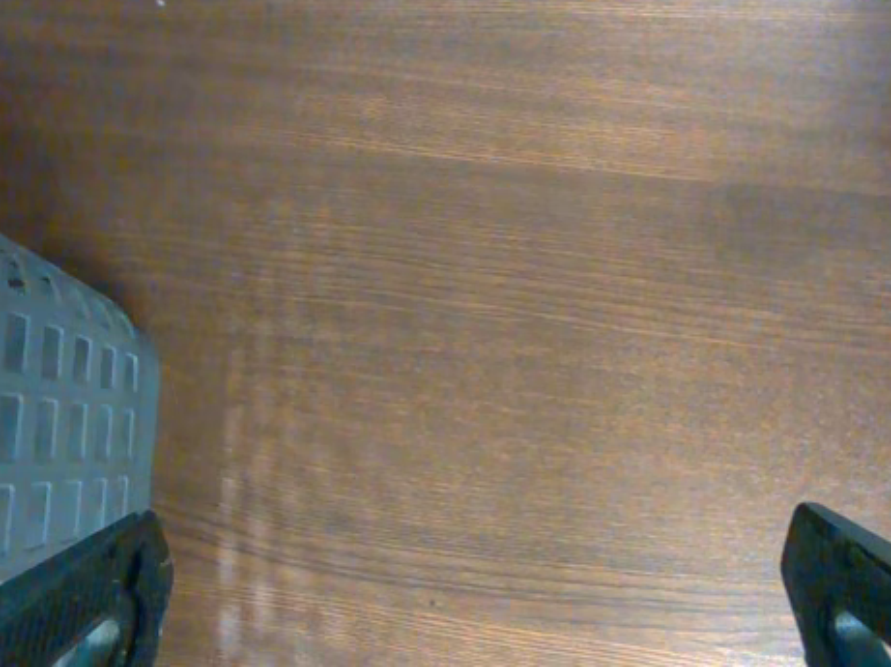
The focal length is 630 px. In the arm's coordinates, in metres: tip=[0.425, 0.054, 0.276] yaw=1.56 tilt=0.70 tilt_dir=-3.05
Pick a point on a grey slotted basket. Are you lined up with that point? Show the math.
Grey slotted basket: pixel (8, 364)
Spot straight below the gripper: (519, 493)
Error right in the image ≈ -0.209 m
Error up in the image ≈ 0.053 m
Image right, in the arm's axes = (cos(yaw), sin(yaw)) = (cos(1.56), sin(1.56)) = (0.011, 1.000)
Image up, in the arm's axes = (-sin(yaw), cos(yaw)) = (-1.000, 0.011)
Move = error right × image right + error up × image up = -0.209 × (0.011, 1.000) + 0.053 × (-1.000, 0.011) = (-0.055, -0.208) m
Goal = tip + move = (0.425, 0.054) + (-0.055, -0.208) = (0.370, -0.154) m
Distance to move = √((-0.055)² + (-0.208)²) = 0.215 m
Lined up (within 0.02 m)? 0.215 ≥ 0.02, so no
